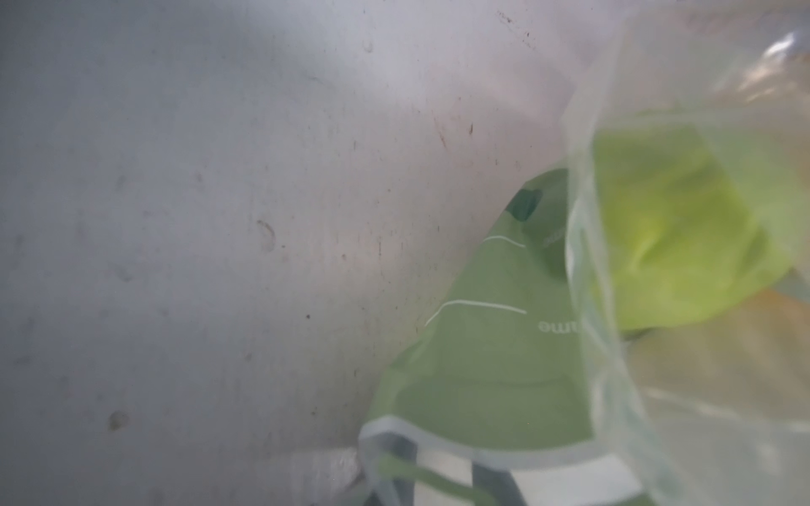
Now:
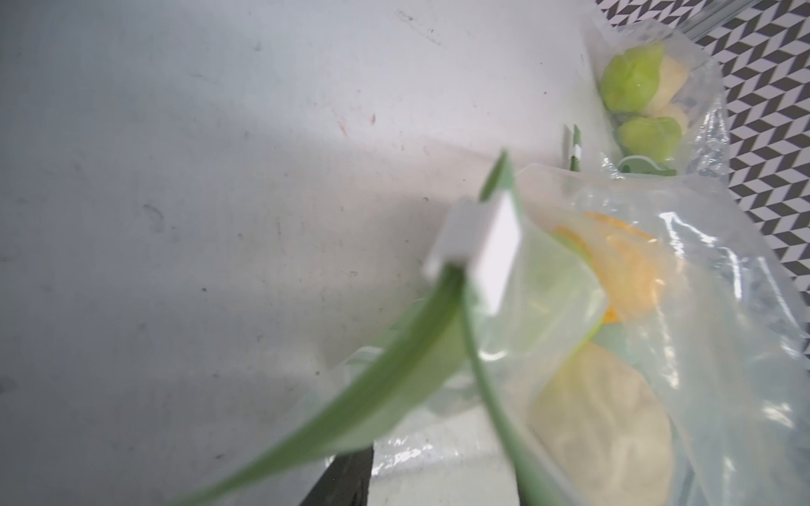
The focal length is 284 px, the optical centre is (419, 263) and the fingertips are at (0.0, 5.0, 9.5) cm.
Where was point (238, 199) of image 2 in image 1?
[344, 216]
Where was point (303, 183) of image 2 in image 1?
[403, 199]
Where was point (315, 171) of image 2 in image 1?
[416, 186]
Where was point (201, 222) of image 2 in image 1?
[309, 241]
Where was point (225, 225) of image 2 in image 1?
[331, 245]
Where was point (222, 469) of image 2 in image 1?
out of view
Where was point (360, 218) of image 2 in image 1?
[454, 239]
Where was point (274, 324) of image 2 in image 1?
[371, 357]
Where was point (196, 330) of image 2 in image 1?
[299, 362]
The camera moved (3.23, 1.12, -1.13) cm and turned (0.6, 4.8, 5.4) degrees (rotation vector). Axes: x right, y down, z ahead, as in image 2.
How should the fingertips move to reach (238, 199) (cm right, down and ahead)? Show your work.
In image 1: (344, 216)
Lens distortion: small
Without the rotation = (344, 216) rotated by (-0.6, -4.8, -5.4) degrees = (314, 226)
Disparity in x = 314 - 238 = 76 px
Pixels from centre = 314 - 419 = -105 px
Depth = (focal length * move right - pixels from centre * move ahead) / disparity = (284 * 3.23 - (-105) * (-1.13)) / 76 = (917.32 - 118.65) / 76 = 798.67 / 76 = 10.5 cm
Right of the camera: about -6.7 cm
Down from the camera: about -2.2 cm
Offset = (right, down, depth) - fingertips = (-6.7, -2.2, 10.5) - (0.0, 5.0, 9.5) = (-6.7, -7.2, 1.0) cm
Between the fingers? no
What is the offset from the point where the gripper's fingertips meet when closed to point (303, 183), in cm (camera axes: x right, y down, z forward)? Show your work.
In image 1: (403, 199)
Lens distortion: small
Without the rotation = (403, 199) rotated by (-0.6, -4.8, -5.4) degrees = (373, 204)
Disparity in x = 373 - 303 = 70 px
Pixels from centre = 373 - 419 = -46 px
Depth = (focal length * move right - pixels from centre * move ahead) / disparity = (284 * 3.23 - (-46) * (-1.13)) / 70 = (917.32 - 51.98) / 70 = 865.34 / 70 = 12.4 cm
Right of the camera: about -5.1 cm
Down from the camera: about -3.3 cm
Offset = (right, down, depth) - fingertips = (-5.1, -3.3, 12.4) - (0.0, 5.0, 9.5) = (-5.1, -8.3, 2.9) cm
Between the fingers? no
